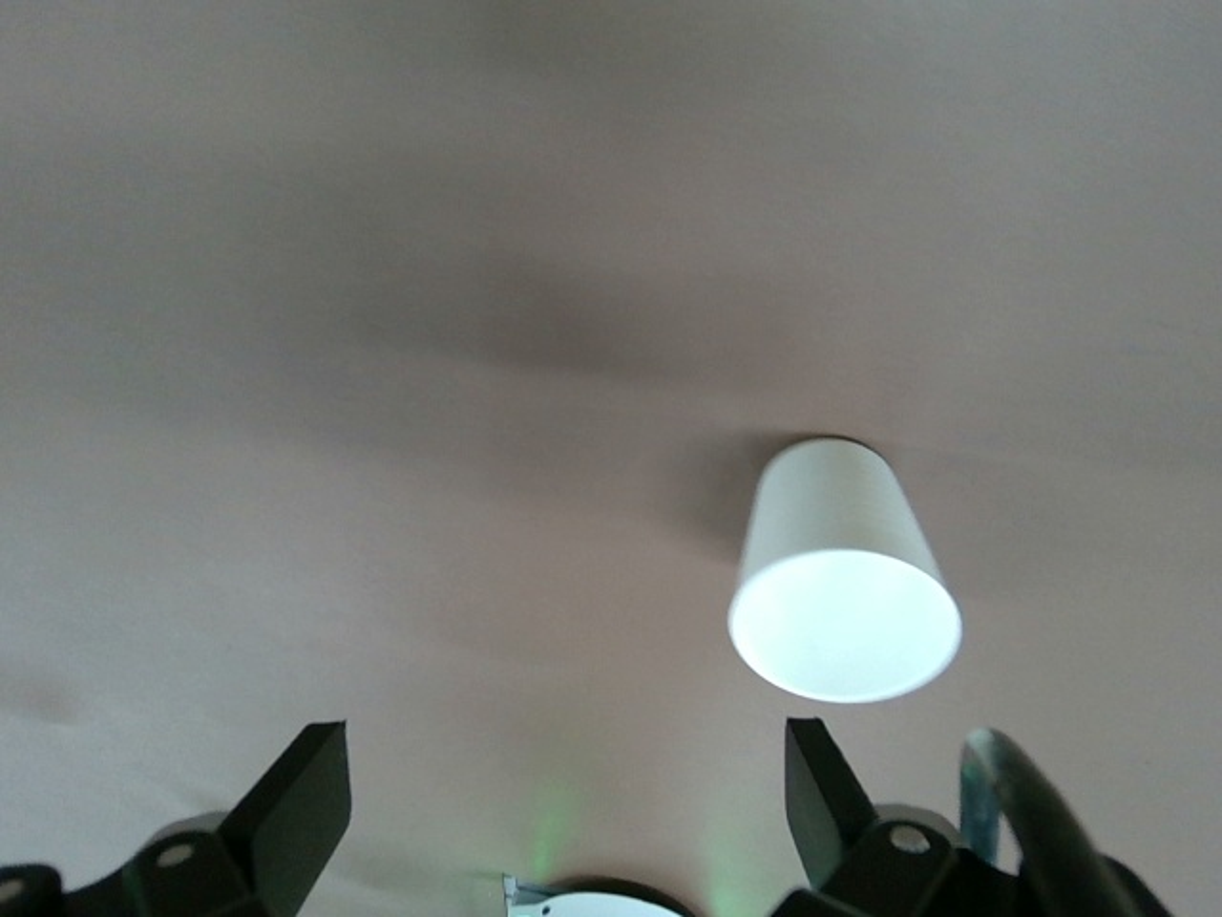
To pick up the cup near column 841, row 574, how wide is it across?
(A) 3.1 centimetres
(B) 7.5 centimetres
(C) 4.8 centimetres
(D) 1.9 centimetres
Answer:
B
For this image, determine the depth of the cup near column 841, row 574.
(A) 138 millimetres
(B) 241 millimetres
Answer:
B
